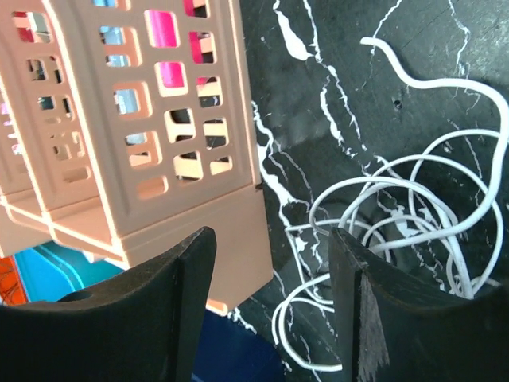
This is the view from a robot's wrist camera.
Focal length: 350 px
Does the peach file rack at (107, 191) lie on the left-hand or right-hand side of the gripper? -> left
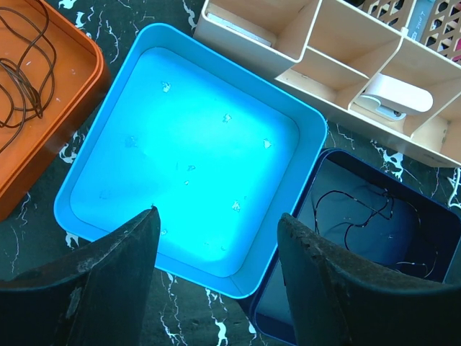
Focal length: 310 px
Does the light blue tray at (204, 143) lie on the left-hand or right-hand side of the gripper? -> left
